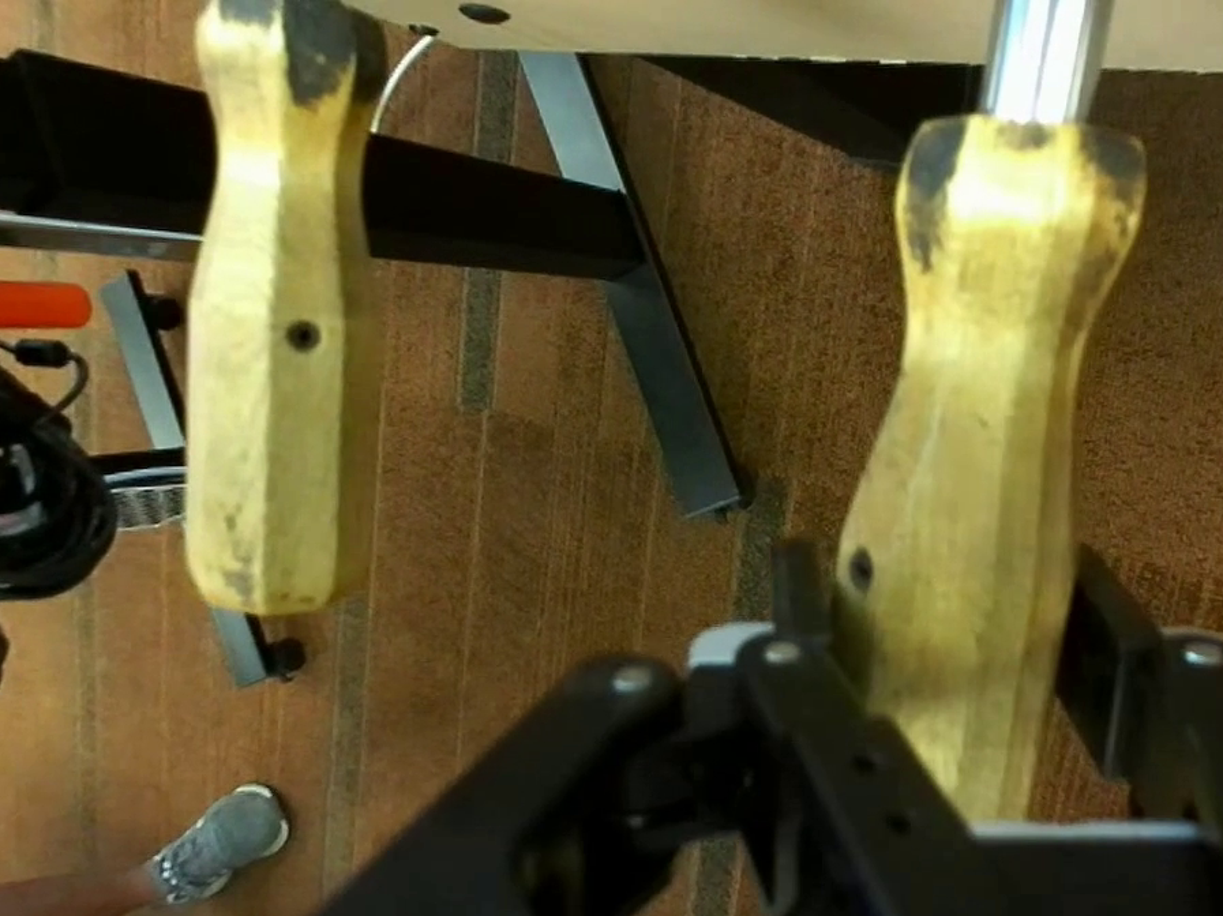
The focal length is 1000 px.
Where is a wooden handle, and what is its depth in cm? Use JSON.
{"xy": [1017, 206], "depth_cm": 12.5}
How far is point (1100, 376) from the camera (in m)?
0.918
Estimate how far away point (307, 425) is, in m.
0.201
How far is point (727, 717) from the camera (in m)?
0.120
